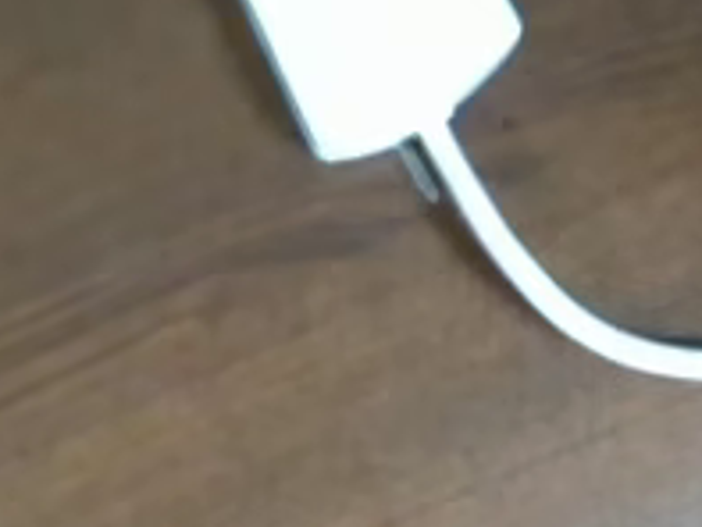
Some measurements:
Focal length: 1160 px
How far is the spot at [169, 251] from me, looking through this camera, in mm? A rough figure will do. Digits only.
335

The spot at [632, 357] is how far from the camera, in mm? A rough figure will do. Digits only.
330

Distance of the spot at [493, 432] from the lens, in mm? A rough figure will do. Digits only.
332

From where this photo was taken, how far away is the spot at [379, 12], in mm? A rough figure will do. Digits only.
321

